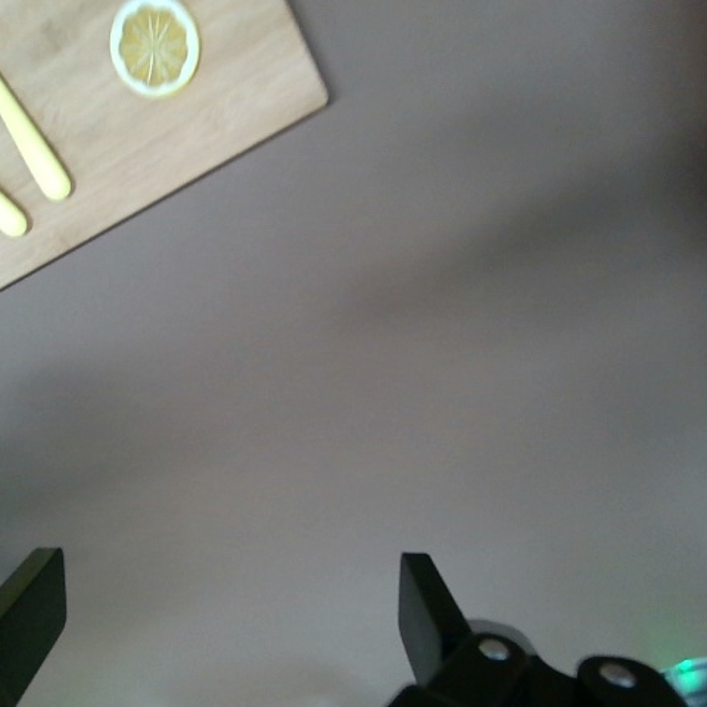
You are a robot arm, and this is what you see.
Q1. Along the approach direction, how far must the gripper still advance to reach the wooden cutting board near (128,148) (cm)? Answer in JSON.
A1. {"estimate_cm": 25.7}

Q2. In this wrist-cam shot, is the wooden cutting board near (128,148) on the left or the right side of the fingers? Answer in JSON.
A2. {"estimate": "left"}

